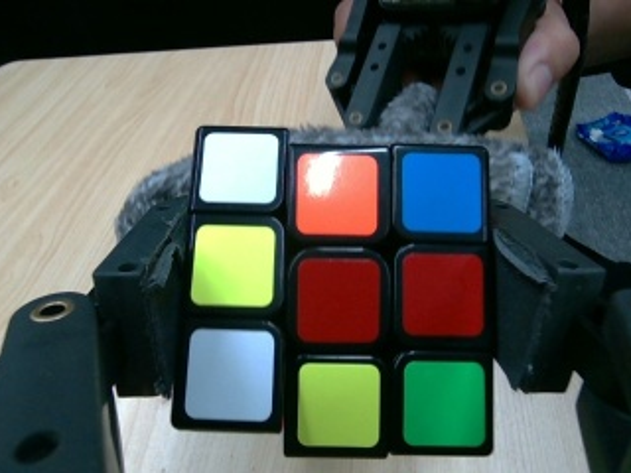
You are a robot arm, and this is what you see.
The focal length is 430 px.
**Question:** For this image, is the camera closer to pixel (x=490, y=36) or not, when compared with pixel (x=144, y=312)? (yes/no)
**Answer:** no

